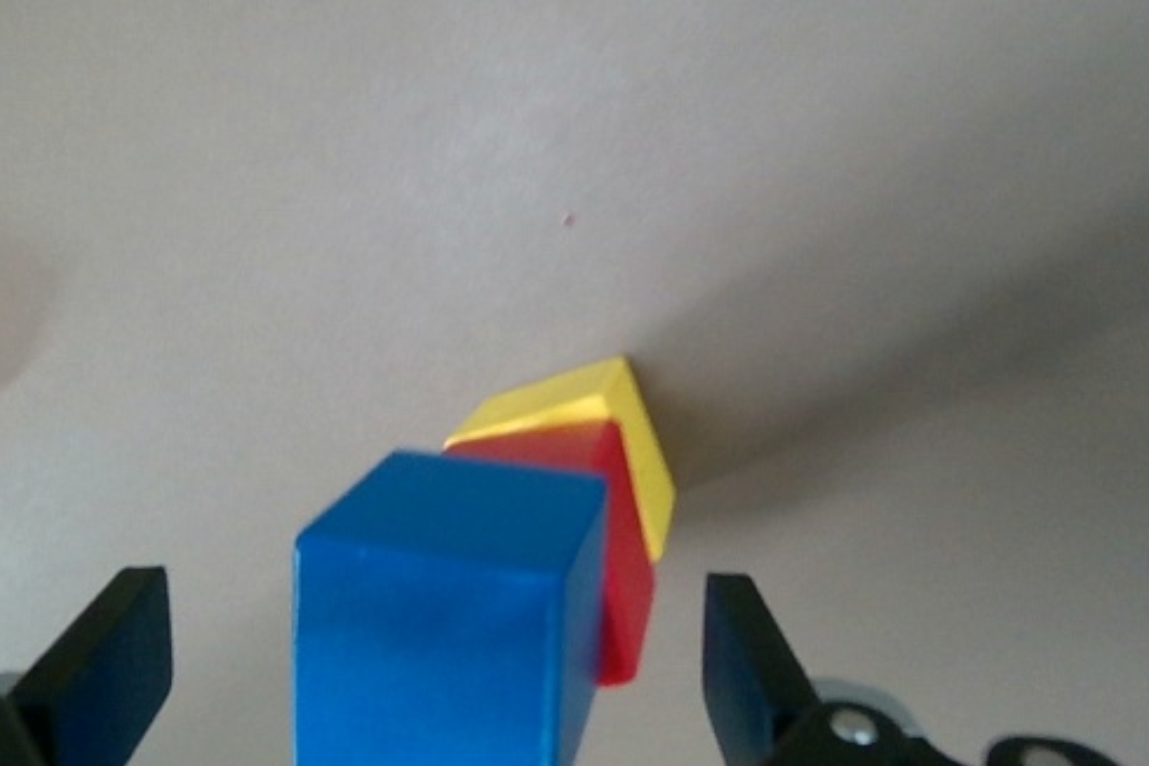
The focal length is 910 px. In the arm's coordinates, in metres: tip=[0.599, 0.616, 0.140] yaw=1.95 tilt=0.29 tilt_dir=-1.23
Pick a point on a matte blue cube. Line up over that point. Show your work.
Matte blue cube: pixel (447, 649)
Spot straight below the gripper: (446, 597)
Gap right in the image ≈ 0.006 m
Gap up in the image ≈ -0.002 m
Image right, in the arm's axes = (cos(yaw), sin(yaw)) = (cos(1.95), sin(1.95)) = (-0.370, 0.929)
Image up, in the arm's axes = (-sin(yaw), cos(yaw)) = (-0.929, -0.370)
Move = gap right · image right + gap up · image up = 0.006 · (-0.370, 0.929) + (-0.002) · (-0.929, -0.370) = (0.000, 0.006) m
New position = tip + move = (0.599, 0.616) + (0.000, 0.006) = (0.599, 0.622) m
Distance to move = √(0.000² + 0.006²) = 0.006 m
Already lined up (within 0.02 m)? 0.006 < 0.02, so yes
